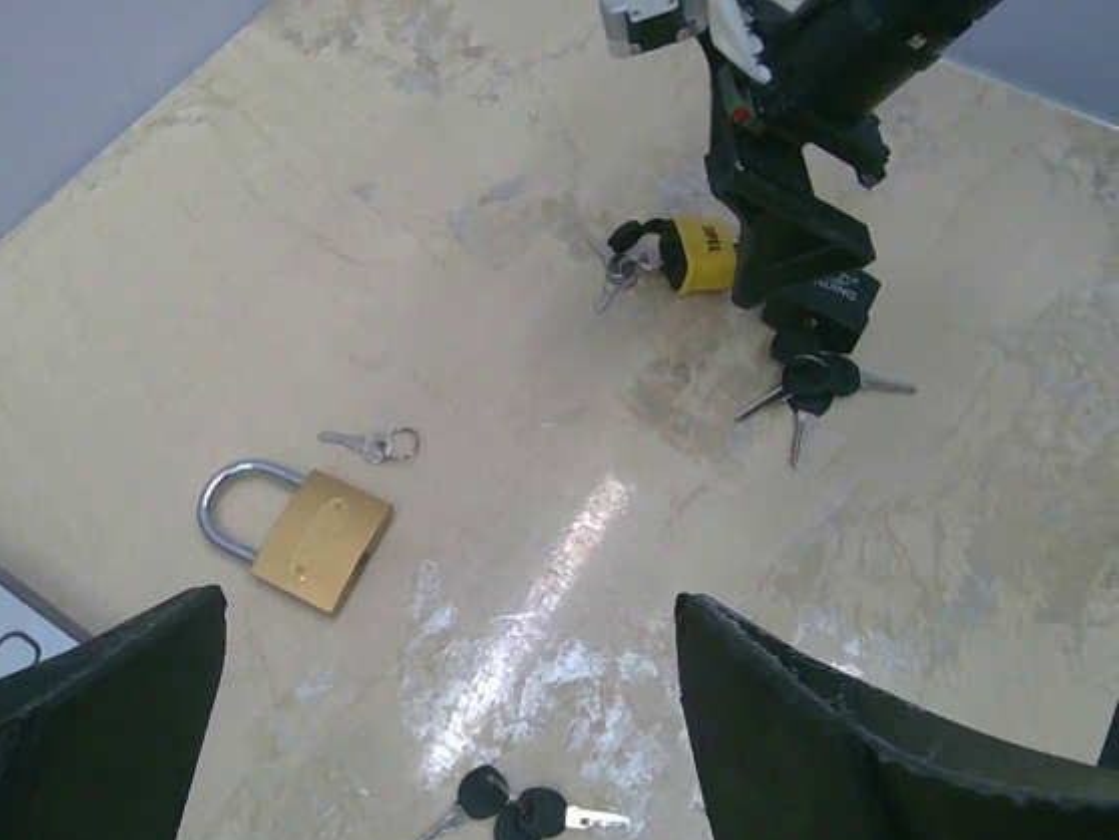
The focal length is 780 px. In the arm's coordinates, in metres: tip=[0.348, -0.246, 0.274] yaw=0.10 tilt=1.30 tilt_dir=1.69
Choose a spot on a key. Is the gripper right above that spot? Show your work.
Key: pixel (484, 790)
Spot straight below the gripper: (494, 766)
Gap right in the image ≈ -0.005 m
Gap up in the image ≈ -0.012 m
Image right, in the arm's axes = (cos(yaw), sin(yaw)) = (cos(0.10), sin(0.10)) = (0.995, 0.100)
Image up, in the arm's axes = (-sin(yaw), cos(yaw)) = (-0.100, 0.995)
Move = gap right × image right + gap up × image up = -0.005 × (0.995, 0.100) + (-0.012) × (-0.100, 0.995) = (-0.004, -0.012) m
Goal = tip + move = (0.348, -0.246) + (-0.004, -0.012) = (0.344, -0.258) m
Distance to move = √((-0.004)² + (-0.012)²) = 0.013 m
Lined up (within 0.02 m)? 0.013 < 0.02, so yes
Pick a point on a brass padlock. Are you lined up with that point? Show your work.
Brass padlock: pixel (313, 554)
Spot straight below the gripper: (494, 766)
Gap right in the image ≈ -0.092 m
Gap up in the image ≈ 0.103 m
Image right, in the arm's axes = (cos(yaw), sin(yaw)) = (cos(0.10), sin(0.10)) = (0.995, 0.100)
Image up, in the arm's axes = (-sin(yaw), cos(yaw)) = (-0.100, 0.995)
Move = gap right × image right + gap up × image up = -0.092 × (0.995, 0.100) + 0.103 × (-0.100, 0.995) = (-0.102, 0.093) m
Goal = tip + move = (0.348, -0.246) + (-0.102, 0.093) = (0.246, -0.153) m
Distance to move = √((-0.102)² + 0.093²) = 0.138 m
Lined up (within 0.02 m)? 0.138 ≥ 0.02, so no
